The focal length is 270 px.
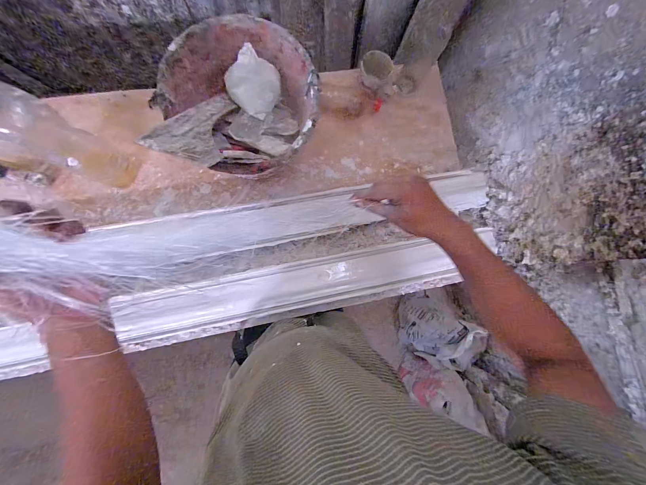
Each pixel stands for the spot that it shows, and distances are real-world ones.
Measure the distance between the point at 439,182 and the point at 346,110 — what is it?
0.970ft

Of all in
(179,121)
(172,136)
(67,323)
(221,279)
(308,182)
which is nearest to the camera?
(67,323)

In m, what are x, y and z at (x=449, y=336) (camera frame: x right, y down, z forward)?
(0.524, 0.390, 1.140)

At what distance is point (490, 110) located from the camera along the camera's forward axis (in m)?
0.874

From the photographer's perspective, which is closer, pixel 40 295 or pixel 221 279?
pixel 40 295

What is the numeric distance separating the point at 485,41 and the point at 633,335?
2.926 feet

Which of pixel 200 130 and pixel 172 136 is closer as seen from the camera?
pixel 172 136

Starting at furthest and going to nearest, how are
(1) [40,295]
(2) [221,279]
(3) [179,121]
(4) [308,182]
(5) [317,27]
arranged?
(5) [317,27] → (4) [308,182] → (2) [221,279] → (3) [179,121] → (1) [40,295]

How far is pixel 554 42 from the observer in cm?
65.5

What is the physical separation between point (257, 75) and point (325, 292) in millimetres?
474

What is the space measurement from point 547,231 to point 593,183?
0.167 metres

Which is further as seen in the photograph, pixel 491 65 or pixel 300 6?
pixel 491 65

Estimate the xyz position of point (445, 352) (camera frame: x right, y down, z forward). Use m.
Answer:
(0.508, 0.455, 1.139)

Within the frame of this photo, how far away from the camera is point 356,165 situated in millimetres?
716

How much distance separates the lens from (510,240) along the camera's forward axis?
0.881 meters

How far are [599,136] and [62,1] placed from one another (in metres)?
1.487

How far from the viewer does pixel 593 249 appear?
0.645m

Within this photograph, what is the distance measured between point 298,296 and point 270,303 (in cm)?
6.6

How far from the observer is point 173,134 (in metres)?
0.425

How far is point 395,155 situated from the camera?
73.3 centimetres

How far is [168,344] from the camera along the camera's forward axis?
1.989 ft

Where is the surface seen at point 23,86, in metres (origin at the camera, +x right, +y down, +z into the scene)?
(-1.206, -0.630, 1.109)

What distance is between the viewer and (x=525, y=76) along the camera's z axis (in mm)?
745
